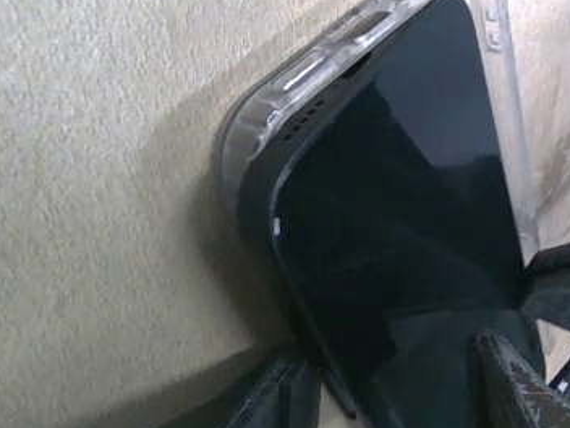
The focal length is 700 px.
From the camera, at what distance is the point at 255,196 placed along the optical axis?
0.119 m

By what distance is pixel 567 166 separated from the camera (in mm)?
215

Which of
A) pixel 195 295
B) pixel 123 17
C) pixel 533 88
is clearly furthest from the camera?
pixel 533 88

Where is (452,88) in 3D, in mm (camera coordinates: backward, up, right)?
(-143, 26, 35)

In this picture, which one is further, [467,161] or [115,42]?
[467,161]

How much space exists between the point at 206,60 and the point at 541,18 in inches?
4.06

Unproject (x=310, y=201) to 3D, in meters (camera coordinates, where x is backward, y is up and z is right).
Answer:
(-0.123, 0.002, 0.005)

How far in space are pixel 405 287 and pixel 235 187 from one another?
0.048m

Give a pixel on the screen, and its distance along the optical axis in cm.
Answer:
[399, 213], 14.1 cm

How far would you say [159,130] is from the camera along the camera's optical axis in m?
0.114

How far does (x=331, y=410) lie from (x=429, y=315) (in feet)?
0.113

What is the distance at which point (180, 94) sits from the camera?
0.114 metres

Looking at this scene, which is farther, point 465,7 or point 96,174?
point 465,7

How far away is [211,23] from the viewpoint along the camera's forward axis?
4.45 inches

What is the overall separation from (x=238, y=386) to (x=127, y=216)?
3.2 cm

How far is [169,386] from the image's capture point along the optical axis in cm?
13.2

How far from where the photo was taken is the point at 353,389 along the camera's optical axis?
0.478 feet

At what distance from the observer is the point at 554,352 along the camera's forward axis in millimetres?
262

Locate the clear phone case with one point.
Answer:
[285, 106]
